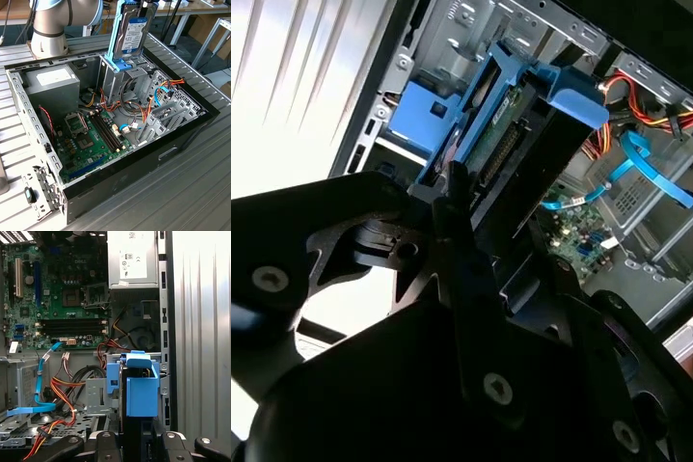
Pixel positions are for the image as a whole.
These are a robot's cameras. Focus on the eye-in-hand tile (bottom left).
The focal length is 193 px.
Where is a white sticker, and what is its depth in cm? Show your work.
Position in the image: (132, 256)
Endpoints: (119, 253), (146, 253)
Size in the image = 146 - 119 = 27 px
Real size ≈ 4.3 cm
Distance = focal length × real size / size in the image = 193 × 4.3 / 27 = 30.7 cm
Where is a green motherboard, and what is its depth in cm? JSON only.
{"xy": [64, 292], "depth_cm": 44.4}
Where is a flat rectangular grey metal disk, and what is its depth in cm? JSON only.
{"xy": [122, 396], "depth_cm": 12.6}
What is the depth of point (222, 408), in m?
0.471
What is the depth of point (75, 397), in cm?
44.9
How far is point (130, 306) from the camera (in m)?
0.441
